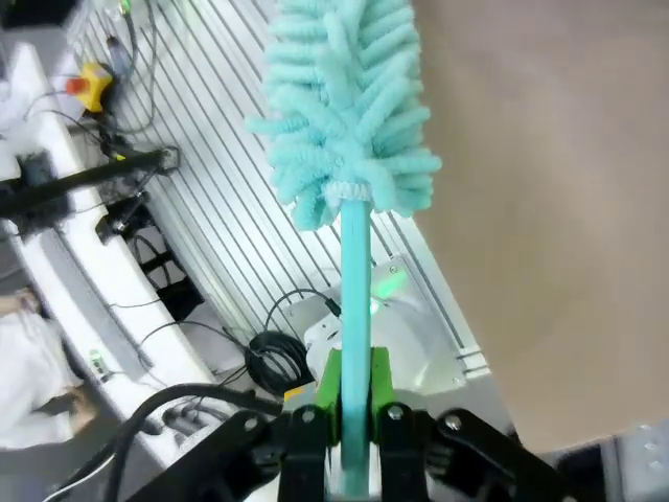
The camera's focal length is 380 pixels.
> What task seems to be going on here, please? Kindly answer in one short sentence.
The robot seems to be holding a duster, perhaps to dust or clean a surface.
> Compared with the point at <251, 97>, is the point at <145, 127> farther from the camera? Format: JSON
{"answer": true}
> Which one is farther, camera-wise: the duster near <345, 94> or the point at <87, 141>? Format: JSON
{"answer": "point at <87, 141>"}
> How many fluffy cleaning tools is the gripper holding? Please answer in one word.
One
> What depth does the camera see the point at <597, 221> at, in centimetres? Format: JSON
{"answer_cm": 27.1}
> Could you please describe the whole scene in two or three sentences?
A black gripper with green fingertips holds a light turquoise duster with a fluffy head by its handle. Behind it are a ribbed metallic surface, a plain brown surface on the right, and a coiled black cable near a white device. On the left there are more cables, a yellow item with a red top, and part of a person in white clothing.
> What's the z-distance of the point at <541, 260> from the camera, in centimetres? Format: JSON
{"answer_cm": 31.1}
